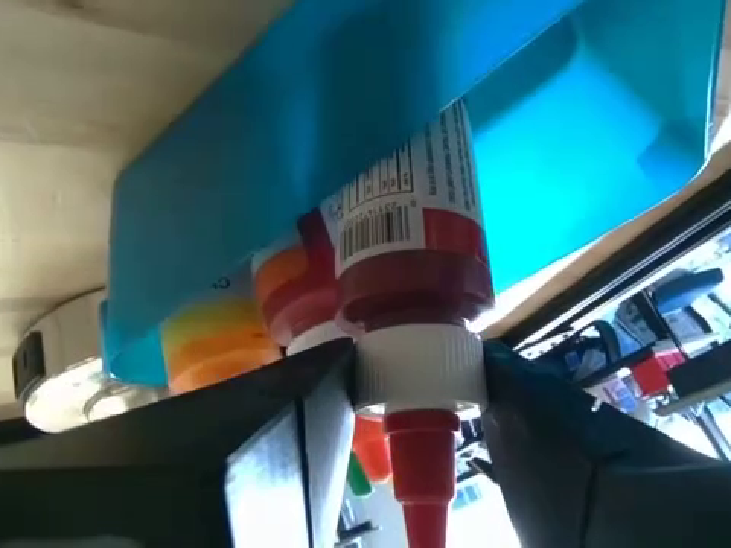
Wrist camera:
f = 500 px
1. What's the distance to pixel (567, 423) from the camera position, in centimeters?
6.7
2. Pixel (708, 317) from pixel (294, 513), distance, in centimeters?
380.7
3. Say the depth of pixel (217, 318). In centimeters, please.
15.0
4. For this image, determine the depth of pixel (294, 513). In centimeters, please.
5.6
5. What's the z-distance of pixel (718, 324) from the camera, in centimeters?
310.4
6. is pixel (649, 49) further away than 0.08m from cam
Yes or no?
yes
